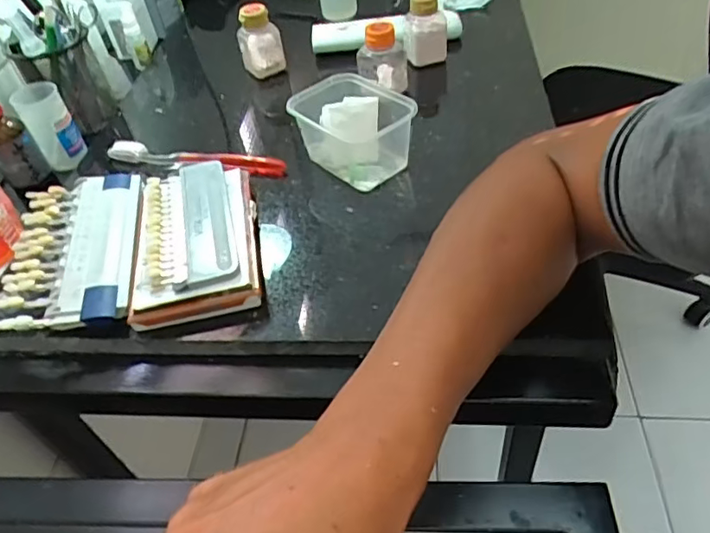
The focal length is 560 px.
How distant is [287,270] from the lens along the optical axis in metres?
0.437

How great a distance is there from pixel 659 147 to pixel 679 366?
1.374 metres

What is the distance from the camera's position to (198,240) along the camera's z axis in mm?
431

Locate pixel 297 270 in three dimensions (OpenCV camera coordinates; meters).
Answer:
(-0.045, 0.003, 0.435)

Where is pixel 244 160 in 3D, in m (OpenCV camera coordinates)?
(-0.106, -0.101, 0.538)

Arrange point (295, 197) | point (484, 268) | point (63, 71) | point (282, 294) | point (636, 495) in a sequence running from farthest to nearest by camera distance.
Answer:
point (636, 495) → point (63, 71) → point (295, 197) → point (282, 294) → point (484, 268)

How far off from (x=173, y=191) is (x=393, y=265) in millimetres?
203

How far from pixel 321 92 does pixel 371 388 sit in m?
0.337

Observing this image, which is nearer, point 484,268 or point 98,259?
point 484,268

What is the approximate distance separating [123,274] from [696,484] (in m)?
1.157

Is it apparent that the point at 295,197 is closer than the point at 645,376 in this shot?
Yes

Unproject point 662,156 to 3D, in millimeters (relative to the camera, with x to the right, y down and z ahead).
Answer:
(158, -57, 290)

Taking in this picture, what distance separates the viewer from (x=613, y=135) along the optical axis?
332 millimetres

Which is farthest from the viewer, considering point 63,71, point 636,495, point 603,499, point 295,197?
point 636,495

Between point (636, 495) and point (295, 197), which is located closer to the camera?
point (295, 197)

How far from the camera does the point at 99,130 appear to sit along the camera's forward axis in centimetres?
64.4

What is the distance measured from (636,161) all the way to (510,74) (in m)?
0.390

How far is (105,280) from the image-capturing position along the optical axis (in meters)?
0.432

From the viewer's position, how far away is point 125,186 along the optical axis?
0.517 meters

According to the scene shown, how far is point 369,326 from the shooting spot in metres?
0.391

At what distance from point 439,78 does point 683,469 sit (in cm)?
94.6

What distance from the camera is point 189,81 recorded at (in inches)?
34.20

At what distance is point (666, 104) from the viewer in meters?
0.299
